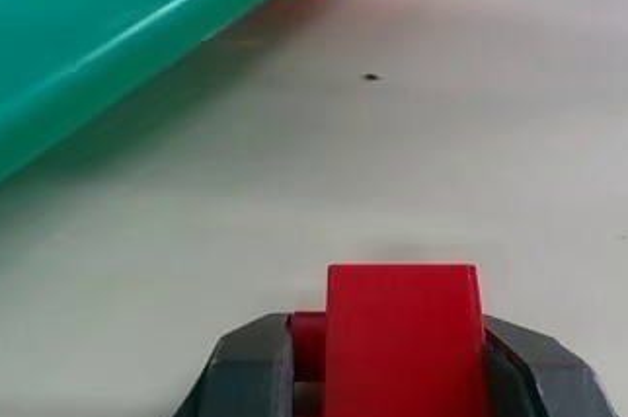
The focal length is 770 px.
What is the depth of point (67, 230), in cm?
12.2
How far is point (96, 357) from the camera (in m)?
0.109
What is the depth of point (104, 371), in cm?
10.7
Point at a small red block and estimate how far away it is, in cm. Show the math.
Pixel: (404, 402)
Edges: (322, 404), (488, 404)
Size in pixels = 488 - 322 = 166 px
Real size ≈ 1.7 cm
Distance from the camera = focal length * real size / size in pixels = 770 * 1.7 / 166 = 7.9 cm
